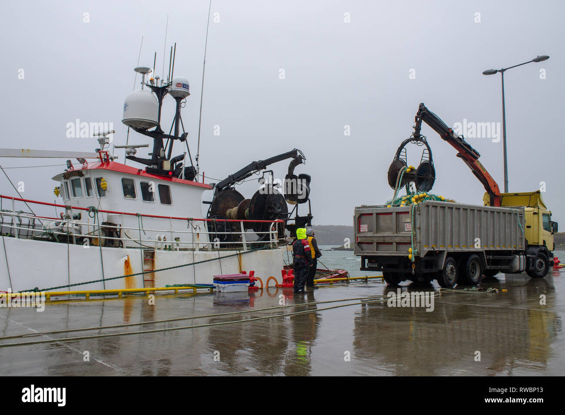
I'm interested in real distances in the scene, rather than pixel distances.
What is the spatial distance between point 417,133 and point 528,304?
8.24 metres

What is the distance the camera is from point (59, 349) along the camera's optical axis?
5.16 meters

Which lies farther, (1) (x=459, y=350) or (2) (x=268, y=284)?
(2) (x=268, y=284)

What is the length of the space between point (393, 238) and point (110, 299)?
7420 mm

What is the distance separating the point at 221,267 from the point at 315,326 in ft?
22.0

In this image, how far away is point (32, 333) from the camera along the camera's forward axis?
5.89 m

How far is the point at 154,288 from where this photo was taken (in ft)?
37.3

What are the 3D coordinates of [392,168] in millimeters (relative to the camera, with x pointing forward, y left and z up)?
(16125, -3870, 1366)

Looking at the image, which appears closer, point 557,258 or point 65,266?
point 65,266

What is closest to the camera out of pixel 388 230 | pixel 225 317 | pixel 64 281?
pixel 225 317

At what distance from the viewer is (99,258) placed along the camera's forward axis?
10.8 meters

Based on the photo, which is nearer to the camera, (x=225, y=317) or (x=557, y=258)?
(x=225, y=317)

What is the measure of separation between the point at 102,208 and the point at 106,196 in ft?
1.06

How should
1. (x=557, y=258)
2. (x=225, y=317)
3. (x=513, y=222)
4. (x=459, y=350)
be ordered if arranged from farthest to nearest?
(x=557, y=258), (x=513, y=222), (x=225, y=317), (x=459, y=350)

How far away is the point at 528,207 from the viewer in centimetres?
1772

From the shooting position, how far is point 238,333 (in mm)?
6359

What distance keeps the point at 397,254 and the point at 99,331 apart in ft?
27.8

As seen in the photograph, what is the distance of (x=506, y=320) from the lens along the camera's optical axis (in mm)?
7656

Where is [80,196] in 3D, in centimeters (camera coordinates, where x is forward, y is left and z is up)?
(1277, 562, 30)

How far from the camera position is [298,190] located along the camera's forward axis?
1747cm

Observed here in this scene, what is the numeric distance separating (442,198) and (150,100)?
363 inches

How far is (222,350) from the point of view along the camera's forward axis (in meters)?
5.29

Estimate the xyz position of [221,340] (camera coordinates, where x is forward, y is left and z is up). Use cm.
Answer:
(585, 78, -170)
